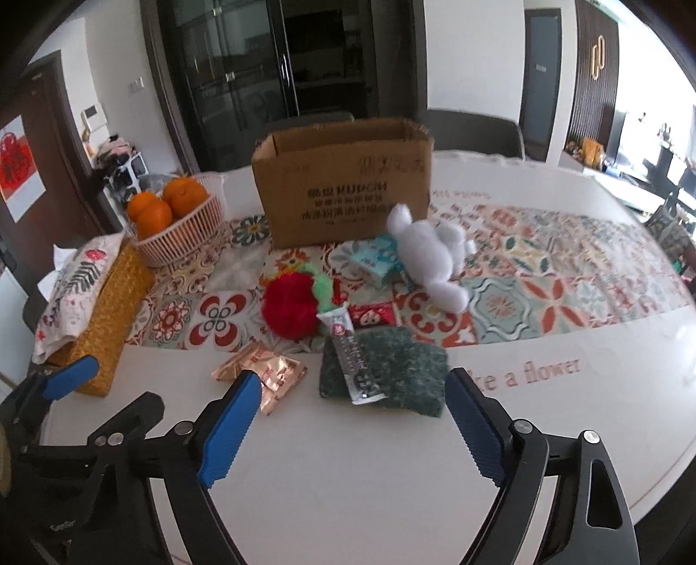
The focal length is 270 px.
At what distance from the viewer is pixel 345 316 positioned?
276mm

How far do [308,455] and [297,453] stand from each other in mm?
11

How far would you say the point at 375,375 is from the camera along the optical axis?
24.1cm

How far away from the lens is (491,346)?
27.0 cm

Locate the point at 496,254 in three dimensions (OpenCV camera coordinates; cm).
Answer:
(21.9, -6.9, 36.1)

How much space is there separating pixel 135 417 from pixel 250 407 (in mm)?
65

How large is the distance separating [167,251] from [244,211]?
181 millimetres

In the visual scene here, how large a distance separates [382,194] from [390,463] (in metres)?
0.311

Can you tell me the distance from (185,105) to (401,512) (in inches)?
79.87

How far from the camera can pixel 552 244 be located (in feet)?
1.209

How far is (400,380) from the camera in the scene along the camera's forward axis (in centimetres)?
22.9

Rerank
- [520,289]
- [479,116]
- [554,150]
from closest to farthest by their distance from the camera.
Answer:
[520,289]
[479,116]
[554,150]

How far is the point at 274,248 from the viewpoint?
41.0 centimetres

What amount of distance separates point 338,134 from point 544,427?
0.497 metres

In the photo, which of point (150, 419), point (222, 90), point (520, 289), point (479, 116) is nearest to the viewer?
point (150, 419)

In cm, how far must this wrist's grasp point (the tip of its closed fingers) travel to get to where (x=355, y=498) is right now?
14.9

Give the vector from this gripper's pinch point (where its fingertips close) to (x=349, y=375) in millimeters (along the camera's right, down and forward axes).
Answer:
(-3, 29, 97)

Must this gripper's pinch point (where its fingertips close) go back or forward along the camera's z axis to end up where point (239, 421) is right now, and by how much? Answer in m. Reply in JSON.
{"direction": "back", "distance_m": 0.040}

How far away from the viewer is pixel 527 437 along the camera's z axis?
0.062 meters

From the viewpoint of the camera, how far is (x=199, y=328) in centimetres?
32.2

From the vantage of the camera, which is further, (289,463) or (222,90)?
(222,90)

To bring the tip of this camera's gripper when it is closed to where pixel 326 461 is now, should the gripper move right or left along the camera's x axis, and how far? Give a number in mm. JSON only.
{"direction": "left", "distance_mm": 24}

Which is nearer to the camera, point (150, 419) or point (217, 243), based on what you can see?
point (150, 419)

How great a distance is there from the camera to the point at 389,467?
0.203 m

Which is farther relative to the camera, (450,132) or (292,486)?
(450,132)

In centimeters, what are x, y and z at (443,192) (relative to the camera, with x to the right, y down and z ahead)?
(18.2, -21.2, 48.2)

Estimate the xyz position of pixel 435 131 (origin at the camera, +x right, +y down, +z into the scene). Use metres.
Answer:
(0.241, -0.488, 0.643)
